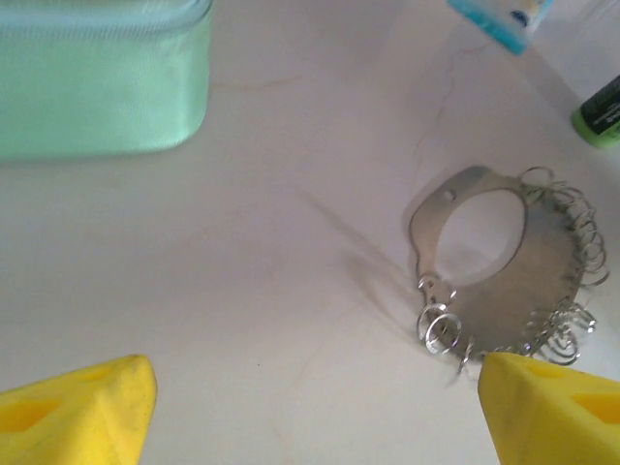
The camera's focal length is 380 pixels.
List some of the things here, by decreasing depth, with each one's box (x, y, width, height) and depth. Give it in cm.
1. black and green bottle: [572, 77, 48, 71], 34.2 cm
2. metal disc with rings: [409, 166, 200, 207], 25.0 cm
3. mint green zippered case: [0, 0, 212, 160], 15.3 cm

